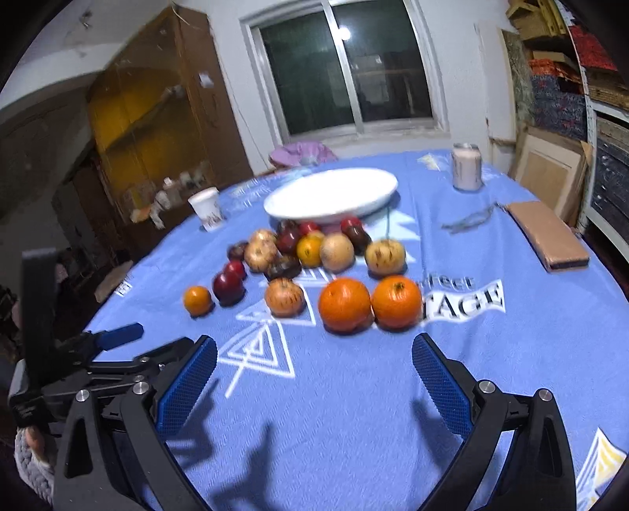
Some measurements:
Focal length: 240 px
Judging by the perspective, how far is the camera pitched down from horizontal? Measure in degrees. 31 degrees
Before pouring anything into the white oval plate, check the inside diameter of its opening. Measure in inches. 10 inches
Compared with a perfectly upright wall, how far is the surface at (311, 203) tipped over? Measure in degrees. 87 degrees
